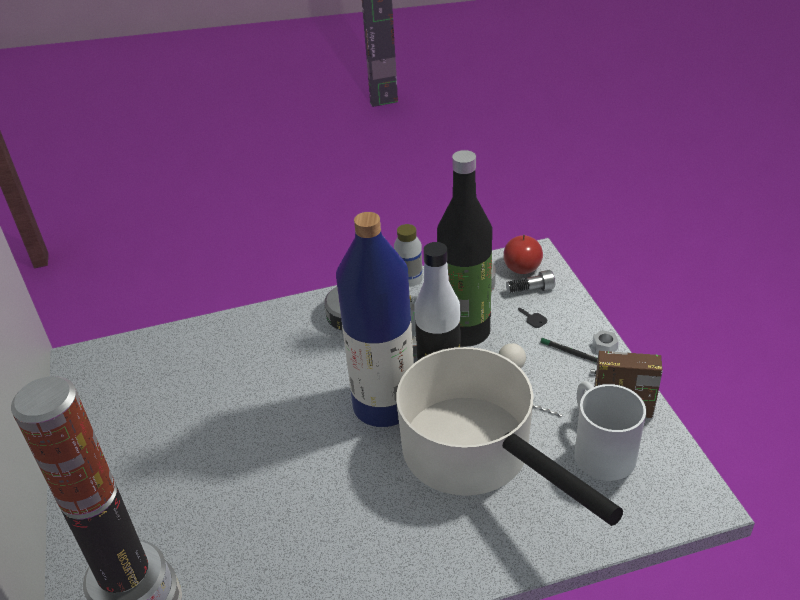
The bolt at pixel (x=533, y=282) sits 136 cm from the camera.
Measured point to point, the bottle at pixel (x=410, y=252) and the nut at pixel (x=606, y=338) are 32 cm apart.
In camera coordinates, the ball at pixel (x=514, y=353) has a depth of 122 cm.
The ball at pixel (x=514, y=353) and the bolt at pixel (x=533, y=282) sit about 18 cm from each other.
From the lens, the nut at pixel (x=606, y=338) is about 128 cm away.
